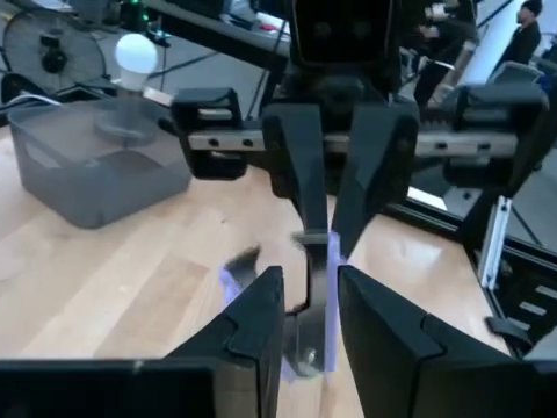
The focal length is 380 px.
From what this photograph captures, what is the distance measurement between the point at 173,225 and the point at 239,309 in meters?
0.39

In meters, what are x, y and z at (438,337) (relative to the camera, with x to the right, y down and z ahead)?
(0.028, 0.022, 0.065)

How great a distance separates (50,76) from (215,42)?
5.995 ft

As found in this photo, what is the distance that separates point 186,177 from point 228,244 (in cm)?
11.5

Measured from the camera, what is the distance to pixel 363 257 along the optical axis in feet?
1.72

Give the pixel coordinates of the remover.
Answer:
(305,304)

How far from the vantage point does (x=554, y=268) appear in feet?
2.13

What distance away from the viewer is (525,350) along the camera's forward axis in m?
0.47

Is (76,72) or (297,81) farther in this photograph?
(76,72)

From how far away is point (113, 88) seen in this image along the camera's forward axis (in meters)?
0.68

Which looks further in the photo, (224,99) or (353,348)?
(224,99)

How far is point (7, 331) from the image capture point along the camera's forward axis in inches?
11.06

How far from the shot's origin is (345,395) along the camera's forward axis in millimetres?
330

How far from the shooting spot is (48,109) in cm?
41.4

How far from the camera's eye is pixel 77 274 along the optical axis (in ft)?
1.13

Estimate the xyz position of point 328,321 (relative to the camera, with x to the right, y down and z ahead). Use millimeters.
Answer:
(18, 40, 132)

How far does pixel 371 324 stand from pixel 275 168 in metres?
0.13
